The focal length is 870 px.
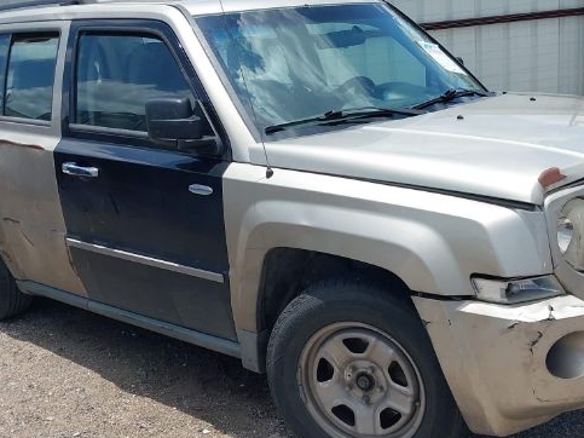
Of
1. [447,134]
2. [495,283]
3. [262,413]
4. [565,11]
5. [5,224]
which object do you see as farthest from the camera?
[565,11]

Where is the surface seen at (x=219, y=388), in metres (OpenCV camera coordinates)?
(-0.37, 0.87, 4.48)

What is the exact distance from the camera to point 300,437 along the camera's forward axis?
3.61m

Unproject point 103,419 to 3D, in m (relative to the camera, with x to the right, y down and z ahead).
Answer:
(-0.92, 0.98, 4.29)

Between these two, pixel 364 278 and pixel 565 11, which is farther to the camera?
pixel 565 11

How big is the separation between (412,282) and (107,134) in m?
1.93

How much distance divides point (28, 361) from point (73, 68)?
5.69 ft

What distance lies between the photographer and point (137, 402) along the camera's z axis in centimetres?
443

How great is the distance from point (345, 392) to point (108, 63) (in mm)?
2051

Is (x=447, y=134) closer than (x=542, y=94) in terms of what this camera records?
Yes

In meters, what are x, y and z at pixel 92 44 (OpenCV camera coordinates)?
(-1.00, -0.88, 4.45)

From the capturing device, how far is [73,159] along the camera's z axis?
173 inches

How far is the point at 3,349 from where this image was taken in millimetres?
5324

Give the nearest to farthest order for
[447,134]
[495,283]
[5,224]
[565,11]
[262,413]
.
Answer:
[495,283] < [447,134] < [262,413] < [5,224] < [565,11]

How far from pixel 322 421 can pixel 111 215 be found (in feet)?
4.87

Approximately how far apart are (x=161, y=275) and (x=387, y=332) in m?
1.31

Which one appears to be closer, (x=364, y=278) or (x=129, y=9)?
(x=364, y=278)

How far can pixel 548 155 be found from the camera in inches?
123

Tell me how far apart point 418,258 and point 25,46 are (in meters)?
2.93

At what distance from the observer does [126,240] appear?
13.8 ft

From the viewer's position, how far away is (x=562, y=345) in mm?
2910

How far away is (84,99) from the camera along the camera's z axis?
4.47m

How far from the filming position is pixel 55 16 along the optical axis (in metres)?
4.75
